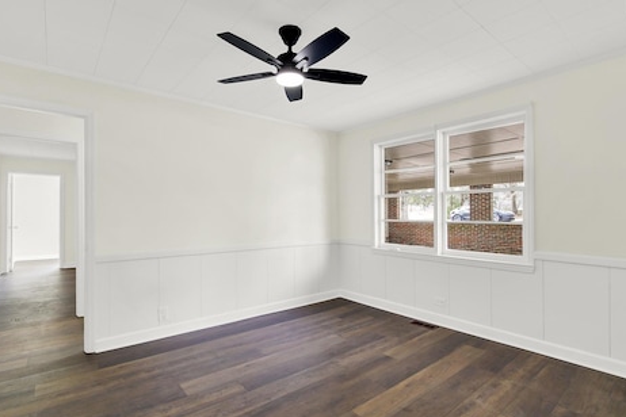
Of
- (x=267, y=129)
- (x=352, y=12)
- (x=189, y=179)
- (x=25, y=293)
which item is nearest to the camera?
(x=352, y=12)

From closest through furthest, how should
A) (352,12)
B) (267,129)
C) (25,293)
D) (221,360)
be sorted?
(352,12) → (221,360) → (267,129) → (25,293)

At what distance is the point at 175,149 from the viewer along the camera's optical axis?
371 cm

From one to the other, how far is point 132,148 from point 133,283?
136cm

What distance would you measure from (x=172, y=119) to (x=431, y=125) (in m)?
2.95

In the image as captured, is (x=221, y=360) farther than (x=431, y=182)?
No

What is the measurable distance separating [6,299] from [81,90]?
390 cm

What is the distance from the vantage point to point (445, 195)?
13.3ft

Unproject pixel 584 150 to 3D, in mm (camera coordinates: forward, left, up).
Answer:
(2979, -2326, 492)

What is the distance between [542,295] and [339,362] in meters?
1.98

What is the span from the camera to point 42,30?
2.39 meters

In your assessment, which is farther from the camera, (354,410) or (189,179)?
(189,179)

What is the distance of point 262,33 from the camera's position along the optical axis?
2.42 m

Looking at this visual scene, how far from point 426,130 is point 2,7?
3.90 metres

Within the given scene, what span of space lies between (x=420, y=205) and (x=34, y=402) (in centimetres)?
415

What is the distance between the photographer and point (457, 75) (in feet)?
10.5

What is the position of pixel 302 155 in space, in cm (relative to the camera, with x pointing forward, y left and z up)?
(490, 15, 76)

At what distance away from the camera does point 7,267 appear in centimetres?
712

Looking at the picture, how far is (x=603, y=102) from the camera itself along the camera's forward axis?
9.44ft

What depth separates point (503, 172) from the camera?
4073 millimetres

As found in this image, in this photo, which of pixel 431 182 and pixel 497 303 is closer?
pixel 497 303

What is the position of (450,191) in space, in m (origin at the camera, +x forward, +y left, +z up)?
(3.98, -1.58, 0.19)

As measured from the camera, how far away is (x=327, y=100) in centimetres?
388
